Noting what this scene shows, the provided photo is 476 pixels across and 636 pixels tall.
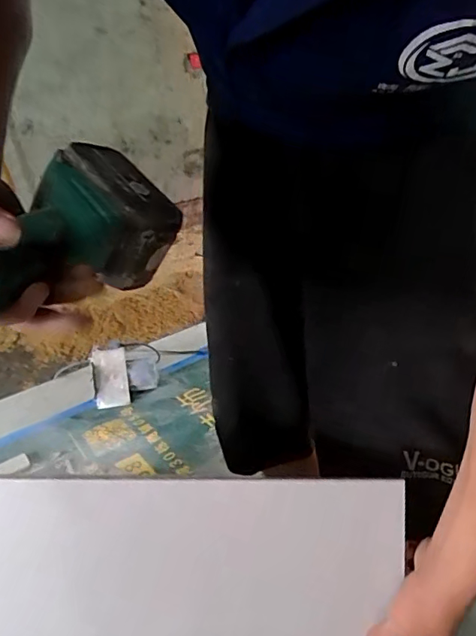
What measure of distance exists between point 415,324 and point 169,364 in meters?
1.194

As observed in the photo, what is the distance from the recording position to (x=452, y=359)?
459 millimetres

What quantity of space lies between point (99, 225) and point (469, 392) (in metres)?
0.362

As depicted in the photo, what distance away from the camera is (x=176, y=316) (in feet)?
6.749

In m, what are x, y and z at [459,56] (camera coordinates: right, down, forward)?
(0.101, -0.119, 0.218)

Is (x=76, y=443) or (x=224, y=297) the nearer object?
(x=224, y=297)

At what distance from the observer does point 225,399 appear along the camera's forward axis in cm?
57.2

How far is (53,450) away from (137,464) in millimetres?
256

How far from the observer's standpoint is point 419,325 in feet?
1.582

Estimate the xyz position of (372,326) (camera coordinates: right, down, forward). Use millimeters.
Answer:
(141, 9, 501)

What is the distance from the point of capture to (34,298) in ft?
1.007

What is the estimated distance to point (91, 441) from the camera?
4.218 feet

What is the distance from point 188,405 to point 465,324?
3.363ft

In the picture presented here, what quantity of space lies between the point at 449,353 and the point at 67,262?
35.8 cm

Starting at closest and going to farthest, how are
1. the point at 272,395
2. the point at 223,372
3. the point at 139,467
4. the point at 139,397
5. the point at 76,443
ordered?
1. the point at 272,395
2. the point at 223,372
3. the point at 139,467
4. the point at 76,443
5. the point at 139,397

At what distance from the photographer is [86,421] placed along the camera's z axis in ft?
4.455

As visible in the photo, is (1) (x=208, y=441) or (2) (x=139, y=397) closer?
(1) (x=208, y=441)

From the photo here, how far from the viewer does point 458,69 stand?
22.7cm

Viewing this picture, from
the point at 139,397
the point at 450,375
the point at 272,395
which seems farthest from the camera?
the point at 139,397

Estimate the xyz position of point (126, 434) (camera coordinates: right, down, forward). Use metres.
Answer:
(-0.301, 0.313, 1.289)

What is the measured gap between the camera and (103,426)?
133.0cm

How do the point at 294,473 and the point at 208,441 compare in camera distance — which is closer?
the point at 294,473

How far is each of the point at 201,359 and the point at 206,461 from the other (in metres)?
0.476
